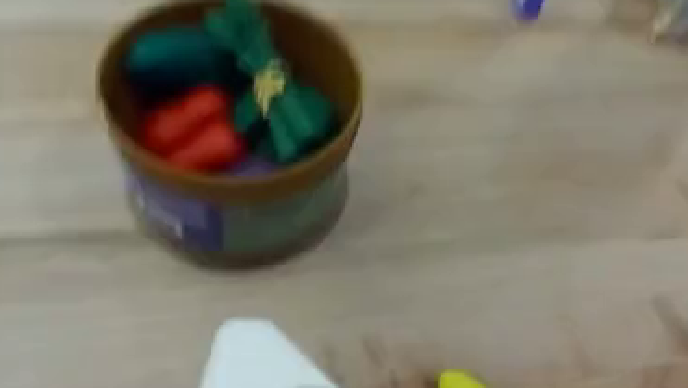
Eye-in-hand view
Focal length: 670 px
distance from the surface at x=661, y=273 to the surface at x=366, y=240 is roughly 8 inches
The real-world distance between the surface at x=546, y=164 and the surface at x=230, y=136 is approximately 9 inches.
Looking through the camera, the surface at x=546, y=164 is about 19 inches away.
The scene depth at the surface at x=366, y=240 is 17 inches.
The range from the camera to the surface at x=230, y=136 is 16 inches.
